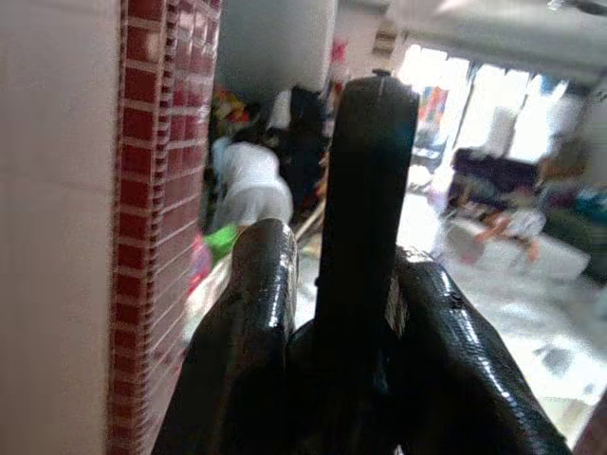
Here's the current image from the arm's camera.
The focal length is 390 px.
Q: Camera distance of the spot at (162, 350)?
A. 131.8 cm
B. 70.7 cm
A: B
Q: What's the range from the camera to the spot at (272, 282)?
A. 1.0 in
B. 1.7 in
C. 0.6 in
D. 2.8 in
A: D
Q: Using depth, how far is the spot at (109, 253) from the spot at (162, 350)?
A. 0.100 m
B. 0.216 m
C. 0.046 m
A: B
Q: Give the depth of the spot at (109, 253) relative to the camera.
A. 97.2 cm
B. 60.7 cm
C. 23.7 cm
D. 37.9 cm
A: B
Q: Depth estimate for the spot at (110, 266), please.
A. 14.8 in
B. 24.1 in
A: B
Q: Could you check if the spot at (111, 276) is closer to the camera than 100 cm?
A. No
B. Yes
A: B
